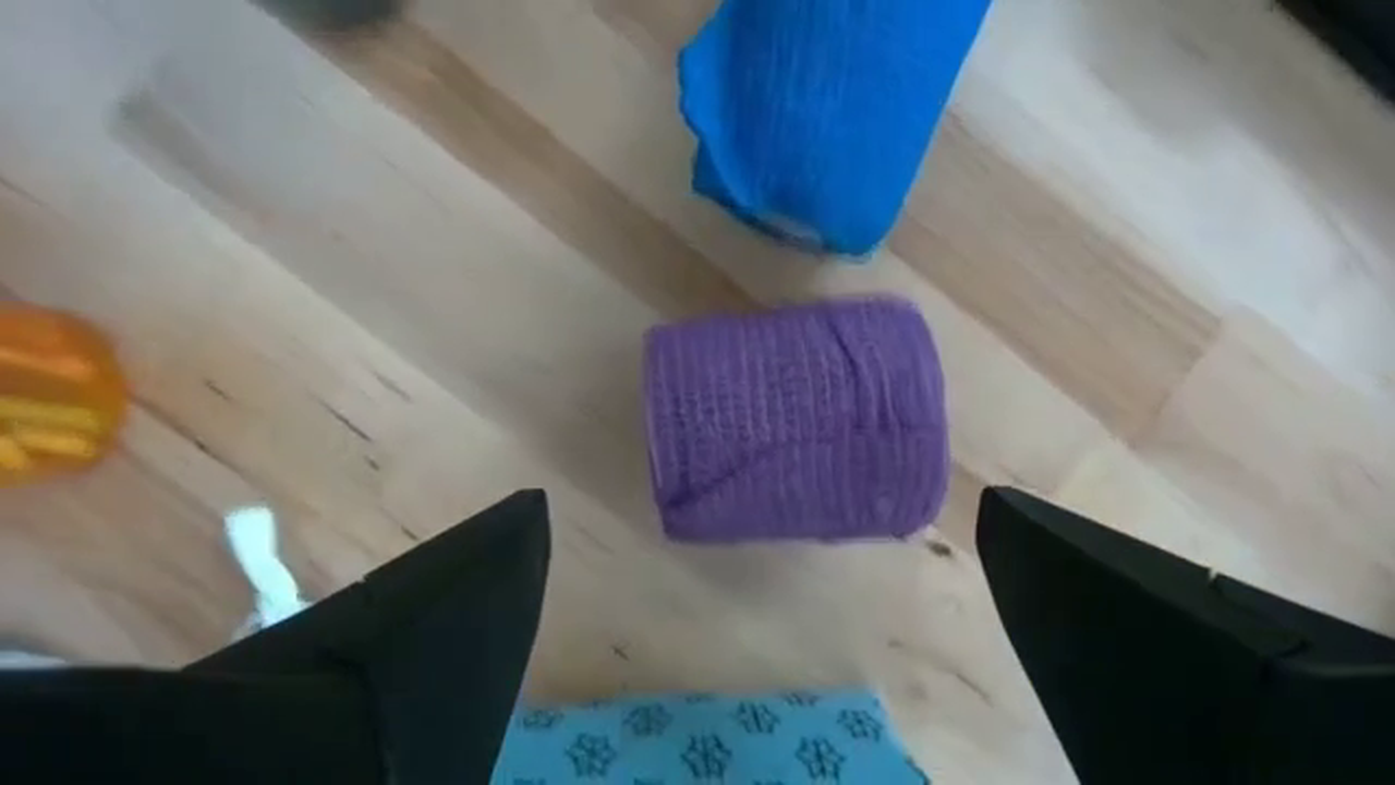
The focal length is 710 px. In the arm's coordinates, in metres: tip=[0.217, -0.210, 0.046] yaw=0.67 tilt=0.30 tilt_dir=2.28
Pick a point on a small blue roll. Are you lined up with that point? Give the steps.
Small blue roll: pixel (816, 77)
Spot straight below the gripper: (773, 500)
Error right in the picture: about 0.007 m
Error up in the picture: about 0.073 m
Picture right, in the arm's axes = (cos(yaw), sin(yaw)) = (cos(0.67), sin(0.67)) = (0.784, 0.621)
Picture up, in the arm's axes = (-sin(yaw), cos(yaw)) = (-0.621, 0.784)
Move = error right * picture right + error up * picture up = 0.007 * (0.784, 0.621) + 0.073 * (-0.621, 0.784) = (-0.040, 0.062) m
Target = tip + move = (0.217, -0.210) + (-0.040, 0.062) = (0.177, -0.148) m
Distance to move = sqrt((-0.040)^2 + 0.062^2) = 0.074 m
Lined up (within 0.02 m)? 0.074 >= 0.02, so no
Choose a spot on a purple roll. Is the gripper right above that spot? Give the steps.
Purple roll: pixel (792, 391)
Spot straight below the gripper: (773, 500)
Error right in the picture: about 0.004 m
Error up in the picture: about 0.019 m
Picture right, in the arm's axes = (cos(yaw), sin(yaw)) = (cos(0.67), sin(0.67)) = (0.784, 0.621)
Picture up, in the arm's axes = (-sin(yaw), cos(yaw)) = (-0.621, 0.784)
Move = error right * picture right + error up * picture up = 0.004 * (0.784, 0.621) + 0.019 * (-0.621, 0.784) = (-0.009, 0.017) m
Target = tip + move = (0.217, -0.210) + (-0.009, 0.017) = (0.208, -0.193) m
Distance to move = sqrt((-0.009)^2 + 0.017^2) = 0.019 m
Lined up (within 0.02 m)? 0.019 < 0.02, so yes
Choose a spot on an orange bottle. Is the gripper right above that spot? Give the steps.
Orange bottle: pixel (59, 373)
Spot straight below the gripper: (773, 500)
Error right in the picture: about -0.155 m
Error up in the picture: about 0.020 m
Picture right, in the arm's axes = (cos(yaw), sin(yaw)) = (cos(0.67), sin(0.67)) = (0.784, 0.621)
Picture up, in the arm's axes = (-sin(yaw), cos(yaw)) = (-0.621, 0.784)
Move = error right * picture right + error up * picture up = -0.155 * (0.784, 0.621) + 0.020 * (-0.621, 0.784) = (-0.134, -0.081) m
Target = tip + move = (0.217, -0.210) + (-0.134, -0.081) = (0.083, -0.291) m
Distance to move = sqrt((-0.134)^2 + (-0.081)^2) = 0.157 m
Lined up (within 0.02 m)? 0.157 >= 0.02, so no
